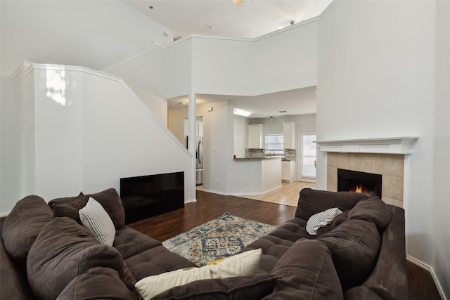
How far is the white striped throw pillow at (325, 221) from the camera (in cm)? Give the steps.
Edges: (306, 231), (337, 207)
Real span ≈ 37.4 cm
Apparent span = √((337 − 306)² + (231 − 207)²) = 39 px
Focal length ≈ 210 px
Distance from the camera = focal length × real span / apparent span = 210 × 37.4 / 39 = 201.4 cm
